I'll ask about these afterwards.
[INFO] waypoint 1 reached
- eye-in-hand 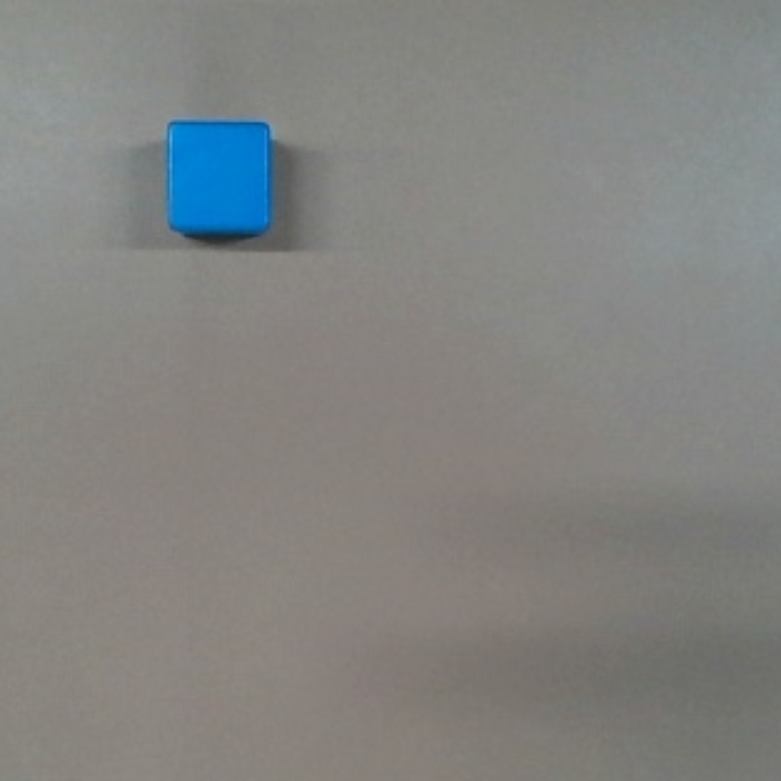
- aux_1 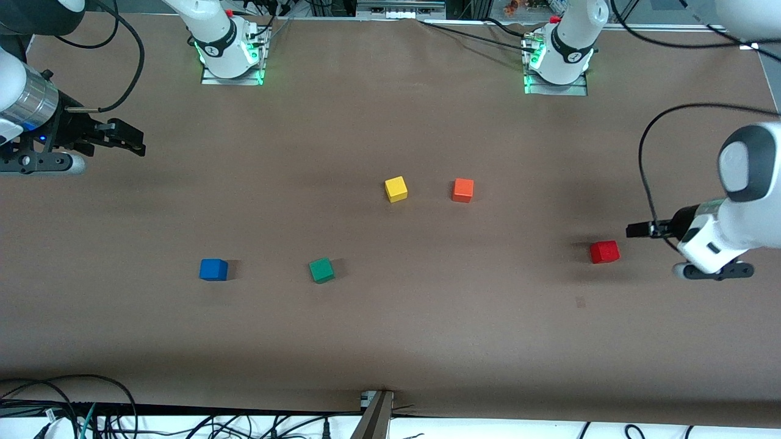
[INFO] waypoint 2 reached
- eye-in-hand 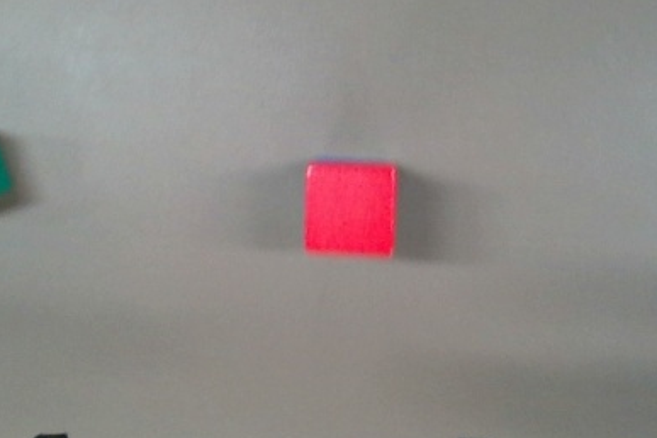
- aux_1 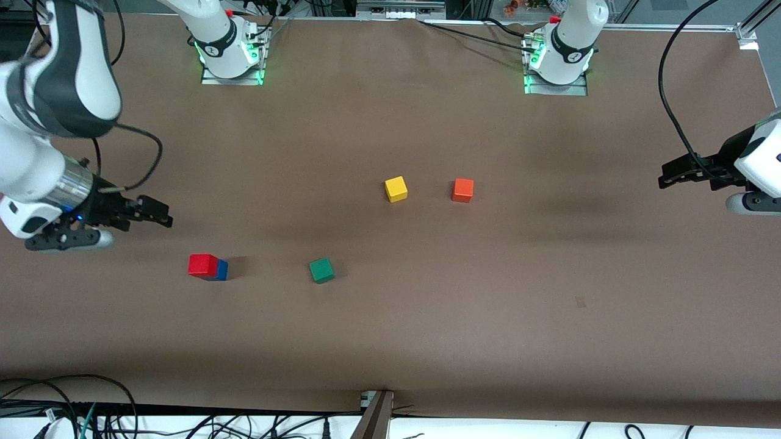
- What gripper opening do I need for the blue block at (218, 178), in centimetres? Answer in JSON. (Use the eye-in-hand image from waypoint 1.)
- {"value_cm": 5.0}
